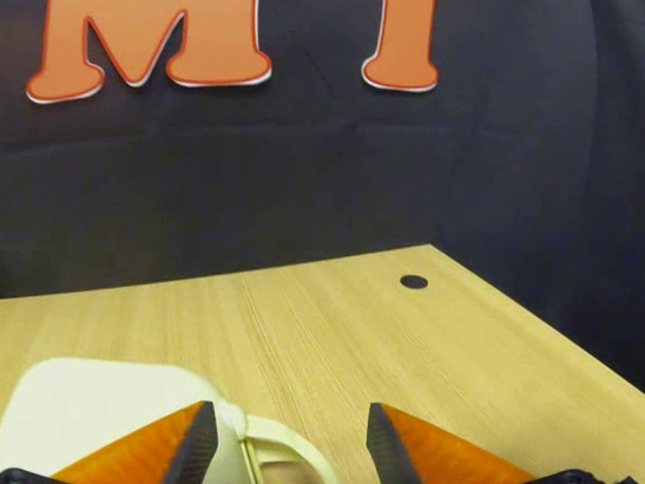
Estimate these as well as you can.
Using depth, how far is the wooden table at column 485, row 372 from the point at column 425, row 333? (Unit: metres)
0.118 metres

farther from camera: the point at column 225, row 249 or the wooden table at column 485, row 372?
The point at column 225, row 249

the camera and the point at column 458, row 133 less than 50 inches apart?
Yep

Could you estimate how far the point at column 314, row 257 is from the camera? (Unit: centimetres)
75.2 centimetres

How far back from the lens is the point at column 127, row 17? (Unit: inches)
15.6 inches

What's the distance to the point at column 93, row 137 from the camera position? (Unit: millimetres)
480 millimetres

